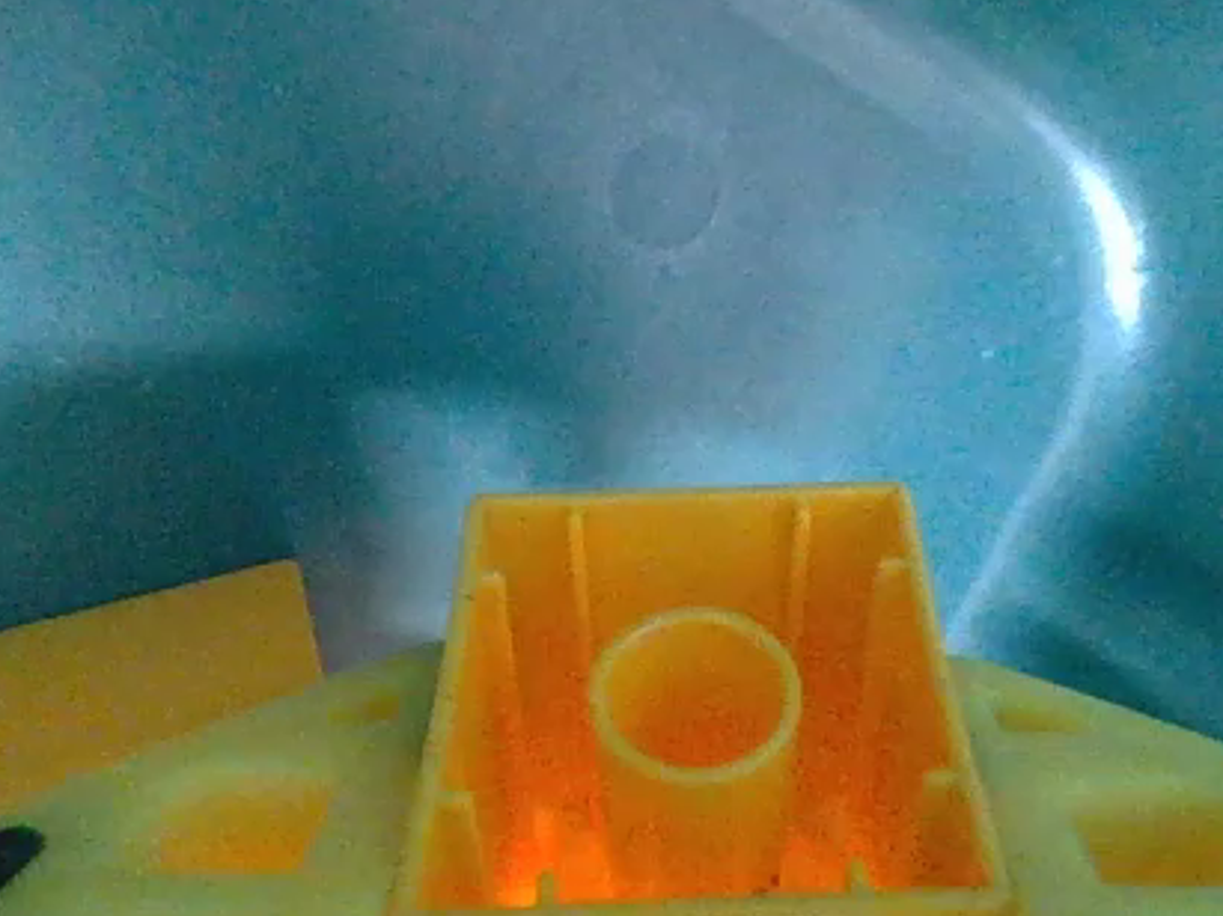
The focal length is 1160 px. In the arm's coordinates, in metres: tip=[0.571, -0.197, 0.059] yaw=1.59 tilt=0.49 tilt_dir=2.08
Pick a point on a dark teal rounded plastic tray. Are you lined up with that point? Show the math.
Dark teal rounded plastic tray: pixel (715, 25)
Going straight down, the gripper lands at: (699, 715)
Offset right in the picture ≈ 0.016 m
Offset up in the picture ≈ 0.053 m
Picture right, in the arm's axes = (cos(yaw), sin(yaw)) = (cos(1.59), sin(1.59)) = (-0.019, 1.000)
Picture up, in the arm's axes = (-sin(yaw), cos(yaw)) = (-1.000, -0.019)
Move = offset right · picture right + offset up · picture up = 0.016 · (-0.019, 1.000) + 0.053 · (-1.000, -0.019) = (-0.053, 0.015) m
Target = tip + move = (0.571, -0.197) + (-0.053, 0.015) = (0.518, -0.182) m
Length of the move = √((-0.053)² + 0.015²) = 0.055 m
Lined up (within 0.02 m)? 0.055 ≥ 0.02, so no
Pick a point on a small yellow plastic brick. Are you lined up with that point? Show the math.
Small yellow plastic brick: pixel (700, 694)
Going straight down, the gripper lands at: (699, 715)
Offset right in the picture ≈ -0.005 m
Offset up in the picture ≈ 0.009 m
Picture right, in the arm's axes = (cos(yaw), sin(yaw)) = (cos(1.59), sin(1.59)) = (-0.019, 1.000)
Picture up, in the arm's axes = (-sin(yaw), cos(yaw)) = (-1.000, -0.019)
Move = offset right · picture right + offset up · picture up = -0.005 · (-0.019, 1.000) + 0.009 · (-1.000, -0.019) = (-0.009, -0.005) m
Target = tip + move = (0.571, -0.197) + (-0.009, -0.005) = (0.562, -0.202) m
Length of the move = √((-0.009)² + (-0.005)²) = 0.010 m
Lined up (within 0.02 m)? 0.010 < 0.02, so yes
